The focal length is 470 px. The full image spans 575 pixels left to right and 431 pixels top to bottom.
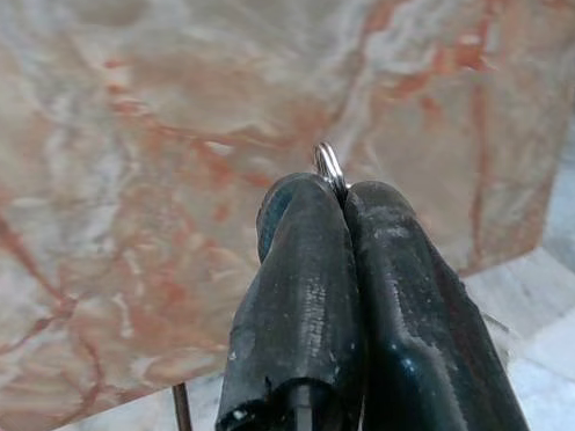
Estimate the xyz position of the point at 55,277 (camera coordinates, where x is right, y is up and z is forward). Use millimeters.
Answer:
(-266, -71, 543)

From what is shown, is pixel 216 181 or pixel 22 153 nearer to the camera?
pixel 22 153

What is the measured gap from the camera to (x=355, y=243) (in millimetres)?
71

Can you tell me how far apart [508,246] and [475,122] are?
267 mm

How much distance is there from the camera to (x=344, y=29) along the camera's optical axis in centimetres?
49.0

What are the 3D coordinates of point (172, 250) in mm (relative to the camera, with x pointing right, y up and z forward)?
(-140, -42, 567)

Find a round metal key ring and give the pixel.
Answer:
(329, 163)

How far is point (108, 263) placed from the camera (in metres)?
0.552

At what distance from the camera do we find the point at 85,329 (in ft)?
1.944

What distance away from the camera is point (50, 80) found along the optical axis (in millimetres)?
436

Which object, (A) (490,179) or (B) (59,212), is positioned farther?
(A) (490,179)

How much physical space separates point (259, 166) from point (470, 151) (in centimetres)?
30.0

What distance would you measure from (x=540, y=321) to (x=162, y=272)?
853 mm

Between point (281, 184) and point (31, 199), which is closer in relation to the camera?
point (281, 184)

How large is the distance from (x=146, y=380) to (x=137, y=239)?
0.243m

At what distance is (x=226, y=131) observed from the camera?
0.510m

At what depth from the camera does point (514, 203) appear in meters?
0.711

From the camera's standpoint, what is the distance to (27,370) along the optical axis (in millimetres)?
600
